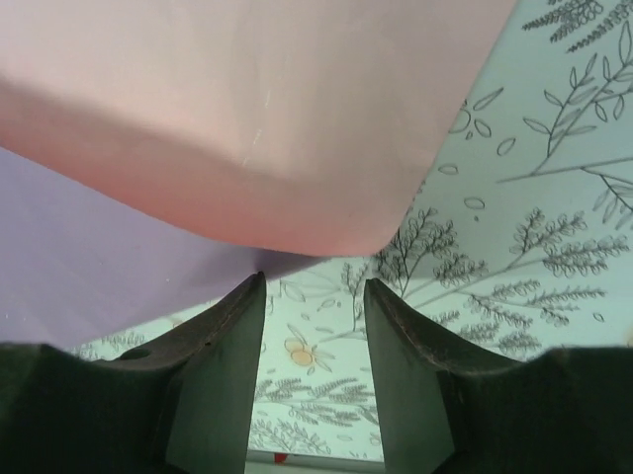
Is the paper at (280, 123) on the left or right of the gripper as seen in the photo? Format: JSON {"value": "left"}
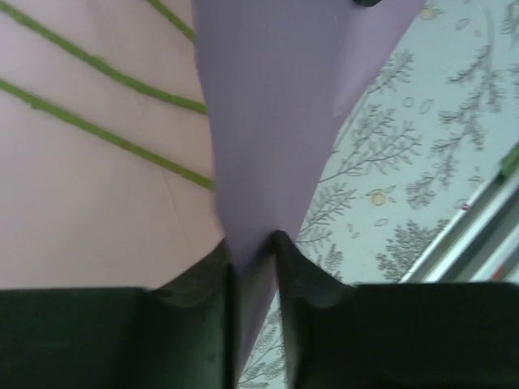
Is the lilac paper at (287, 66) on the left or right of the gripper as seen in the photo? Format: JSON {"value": "right"}
